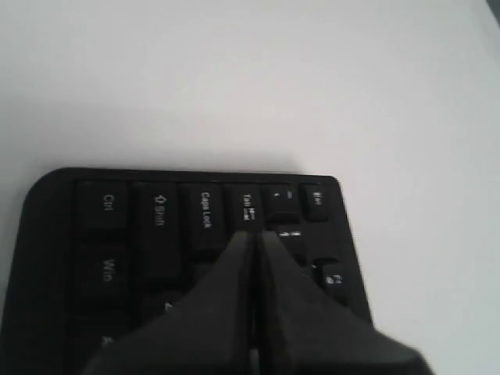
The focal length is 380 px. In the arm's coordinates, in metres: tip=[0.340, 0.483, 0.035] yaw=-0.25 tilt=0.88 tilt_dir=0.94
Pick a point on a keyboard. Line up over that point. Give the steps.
Keyboard: at (115, 244)
Where the gripper would land: (200, 297)
Error right in the image: about -0.039 m
Error up in the image: about 0.014 m
Image right, in the arm's axes = (cos(yaw), sin(yaw)) = (cos(-0.25), sin(-0.25)) = (0.969, -0.247)
Image up, in the arm's axes = (-sin(yaw), cos(yaw)) = (0.247, 0.969)
Move = error right * image right + error up * image up = -0.039 * (0.969, -0.247) + 0.014 * (0.247, 0.969) = (-0.034, 0.023) m
Goal = tip + move = (0.340, 0.483) + (-0.034, 0.023) = (0.306, 0.506) m
Length of the move = sqrt((-0.034)^2 + 0.023^2) = 0.041 m
Lined up before moving (within 0.02 m)? 0.041 >= 0.02, so no
